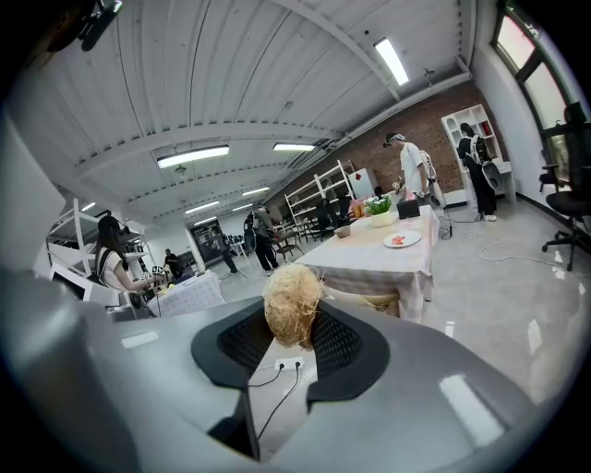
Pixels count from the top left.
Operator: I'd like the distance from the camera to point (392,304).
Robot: Point (392,304) appears at a camera distance of 39.1 cm.
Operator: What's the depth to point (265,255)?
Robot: Point (265,255) lies at roughly 291.6 cm from the camera.
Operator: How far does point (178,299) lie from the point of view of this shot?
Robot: Measured from the camera, point (178,299) is 108.7 cm away.
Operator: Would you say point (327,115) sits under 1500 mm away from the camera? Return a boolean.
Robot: false
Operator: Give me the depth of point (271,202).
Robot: From the viewpoint of this photo, point (271,202) is 614.0 cm away.
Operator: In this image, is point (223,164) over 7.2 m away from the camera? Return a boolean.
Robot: false
